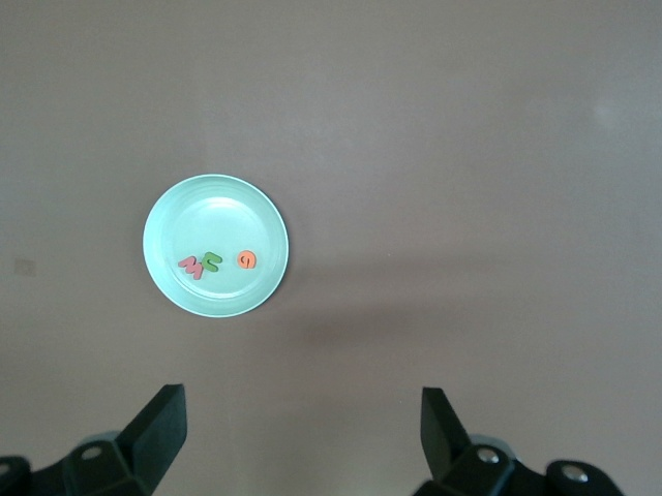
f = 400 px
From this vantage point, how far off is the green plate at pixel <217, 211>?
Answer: 56.1 cm
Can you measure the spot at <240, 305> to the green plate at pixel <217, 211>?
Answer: 13.6 cm
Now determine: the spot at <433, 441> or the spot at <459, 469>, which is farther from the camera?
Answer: the spot at <433, 441>
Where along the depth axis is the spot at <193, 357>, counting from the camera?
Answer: 59.5 cm
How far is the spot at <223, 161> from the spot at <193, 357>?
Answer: 29.1 cm
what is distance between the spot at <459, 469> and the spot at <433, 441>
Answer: 2.9 cm
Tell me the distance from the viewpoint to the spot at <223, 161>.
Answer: 55.5 cm
